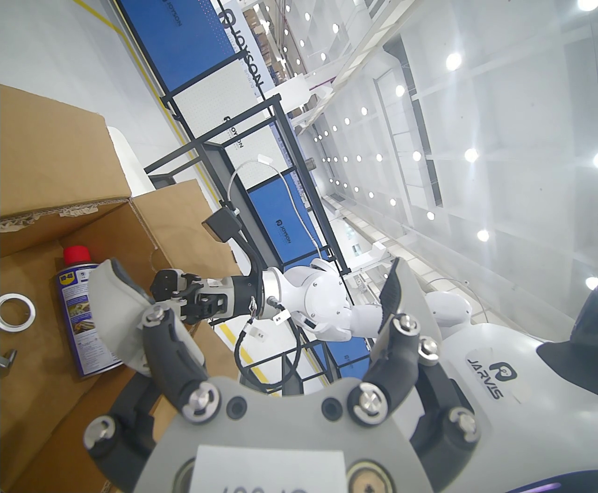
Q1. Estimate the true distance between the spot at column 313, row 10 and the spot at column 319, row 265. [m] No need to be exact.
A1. Around 6.7 m.

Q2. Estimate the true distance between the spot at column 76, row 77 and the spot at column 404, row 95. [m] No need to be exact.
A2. Around 5.4 m.

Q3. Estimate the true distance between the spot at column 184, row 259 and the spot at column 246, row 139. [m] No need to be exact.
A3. Around 2.8 m.

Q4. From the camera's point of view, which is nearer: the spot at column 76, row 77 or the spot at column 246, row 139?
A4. The spot at column 76, row 77.

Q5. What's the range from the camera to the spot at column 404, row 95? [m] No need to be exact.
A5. Around 4.5 m.

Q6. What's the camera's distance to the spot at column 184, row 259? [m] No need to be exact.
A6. Around 0.4 m.

